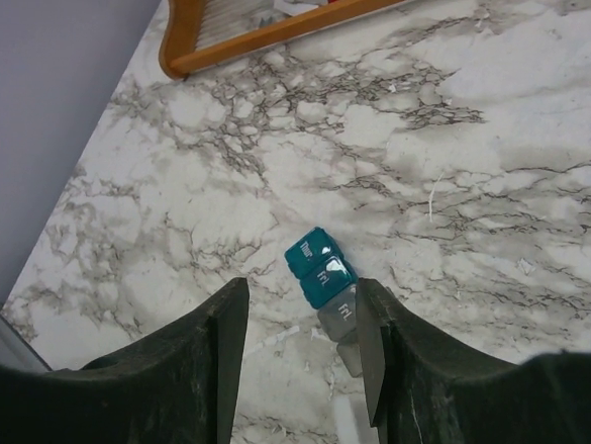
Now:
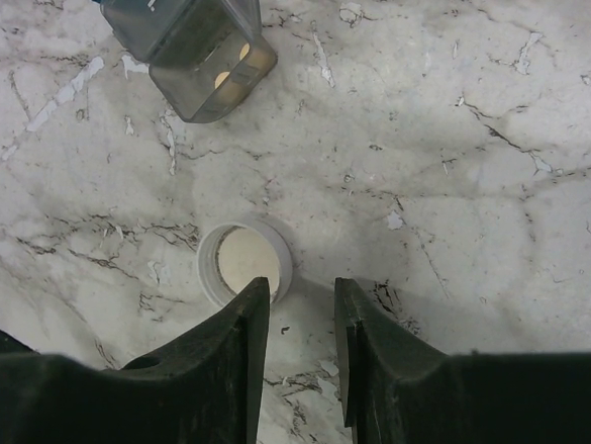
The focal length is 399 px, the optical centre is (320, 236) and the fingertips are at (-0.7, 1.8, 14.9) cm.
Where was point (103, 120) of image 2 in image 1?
[291, 360]
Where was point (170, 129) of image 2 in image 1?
[332, 374]
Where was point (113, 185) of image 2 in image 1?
[287, 400]
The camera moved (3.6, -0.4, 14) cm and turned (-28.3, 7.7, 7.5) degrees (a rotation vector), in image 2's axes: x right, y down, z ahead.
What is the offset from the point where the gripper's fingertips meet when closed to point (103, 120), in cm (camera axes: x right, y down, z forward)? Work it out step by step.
Match in image 1: (291, 360)
Lens distortion: small
Without the rotation = (291, 360) rotated by (28.3, -7.7, -7.5) degrees = (240, 165)
Parallax in x = 240 - 103 = 137 px
Pixels from centre = 240 - 320 = -80 px
Depth = (focal length * move right - pixels from centre * move ahead) / parallax = (399 * 3.6 - (-80) * 14) / 137 = (1436.4 - (-1120)) / 137 = 2556.4 / 137 = 18.7 cm
Right of the camera = (x - centre x) * depth / focal length = (103 - 320) * 18.7 / 399 = -10.2 cm
Down from the camera = (y - centre y) * depth / focal length = (120 - 236) * 18.7 / 399 = -5.4 cm
From the fingertips = (right, down, depth) - fingertips = (-10.2, -5.4, 18.7) - (-0.7, 1.8, 14.9) = (-9.5, -7.2, 3.8) cm
Between the fingers? no
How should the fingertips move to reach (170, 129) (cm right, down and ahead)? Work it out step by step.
Match in image 1: (332, 374)
Lens distortion: small
Without the rotation = (332, 374) rotated by (28.3, -7.7, -7.5) degrees = (282, 173)
Parallax in x = 282 - 170 = 112 px
Pixels from centre = 282 - 320 = -38 px
Depth = (focal length * move right - pixels from centre * move ahead) / parallax = (399 * 3.6 - (-38) * 14) / 112 = (1436.4 - (-532)) / 112 = 1968.4 / 112 = 17.6 cm
Right of the camera = (x - centre x) * depth / focal length = (170 - 320) * 17.6 / 399 = -6.6 cm
Down from the camera = (y - centre y) * depth / focal length = (129 - 236) * 17.6 / 399 = -4.7 cm
From the fingertips = (right, down, depth) - fingertips = (-6.6, -4.7, 17.6) - (-0.7, 1.8, 14.9) = (-5.9, -6.5, 2.7) cm
Between the fingers? no
